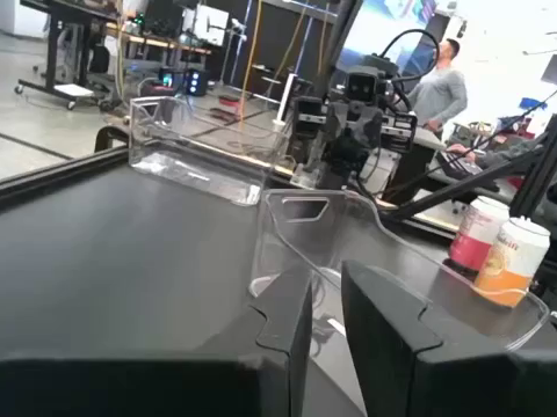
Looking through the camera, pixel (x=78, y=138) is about 351.2 centimeters away.
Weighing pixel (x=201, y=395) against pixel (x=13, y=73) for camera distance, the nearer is pixel (x=201, y=395).
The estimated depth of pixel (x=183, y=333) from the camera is 31.6 centimeters.
